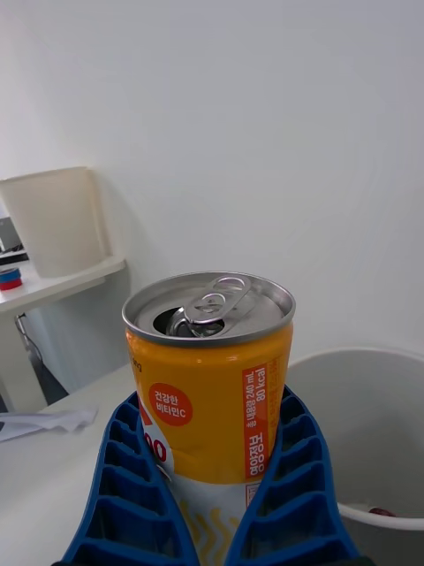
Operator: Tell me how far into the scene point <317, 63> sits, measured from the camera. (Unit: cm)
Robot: It's 35 centimeters away.
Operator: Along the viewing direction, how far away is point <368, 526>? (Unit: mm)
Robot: Roughly 224 millimeters.
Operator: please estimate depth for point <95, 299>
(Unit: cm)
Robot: The depth is 105 centimeters.
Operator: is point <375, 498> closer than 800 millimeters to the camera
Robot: Yes.
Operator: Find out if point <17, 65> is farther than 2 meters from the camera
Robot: No.
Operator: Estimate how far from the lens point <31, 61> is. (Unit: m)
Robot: Roughly 0.88 meters.
